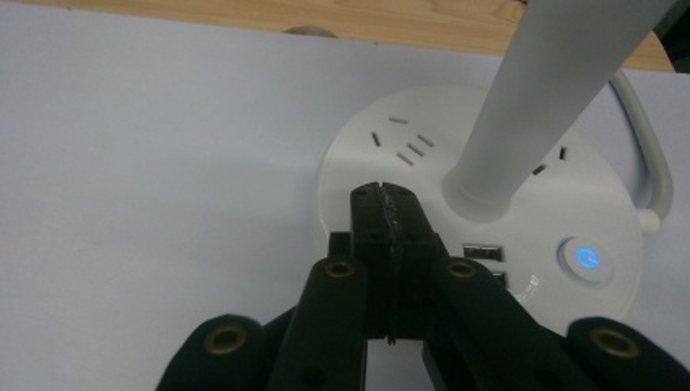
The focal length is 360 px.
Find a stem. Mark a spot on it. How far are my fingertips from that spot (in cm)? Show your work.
Where the fingertips would meet: pixel (372, 215), depth ≈ 11.2 cm
Stem: pixel (545, 98), depth ≈ 8.0 cm
Forward = object depth - fingertip depth = 8.0 - 11.2 = -3.2 cm
Right of the fingertips ≈ 3.7 cm
Down from the fingertips ≈ -2.8 cm
Distance = √(forward² + right² + down²) = √((-3.2)² + 3.7² + (-2.8)²) = 5.6 cm
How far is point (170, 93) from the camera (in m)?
0.194
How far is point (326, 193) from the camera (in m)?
0.130
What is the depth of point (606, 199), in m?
0.128
